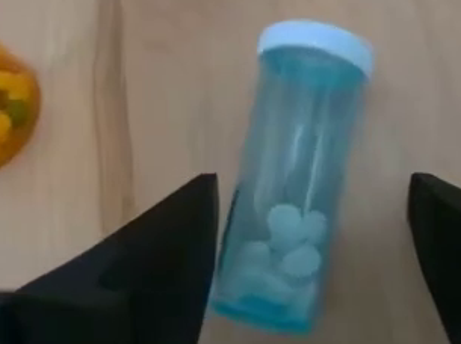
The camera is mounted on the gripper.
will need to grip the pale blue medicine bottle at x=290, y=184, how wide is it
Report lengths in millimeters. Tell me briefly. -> 23 millimetres, roughly.
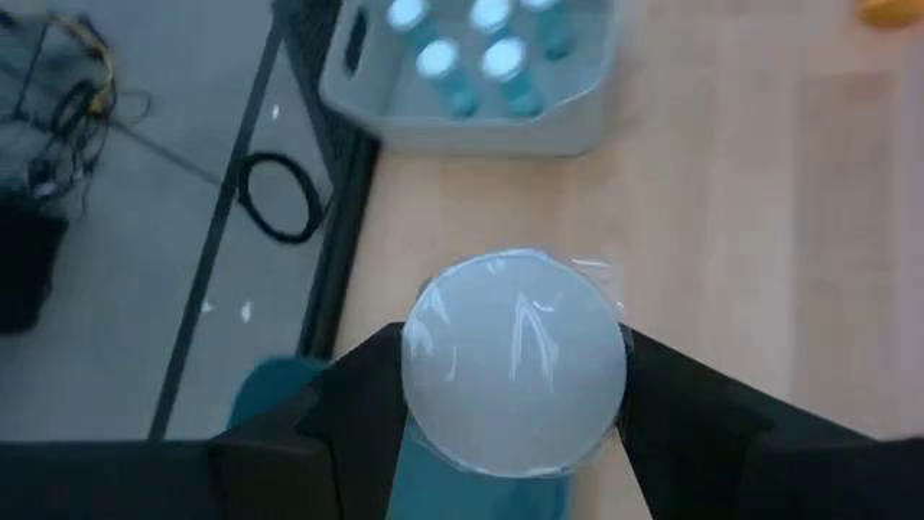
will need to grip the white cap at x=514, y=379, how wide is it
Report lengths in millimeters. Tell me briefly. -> 43 millimetres, roughly.
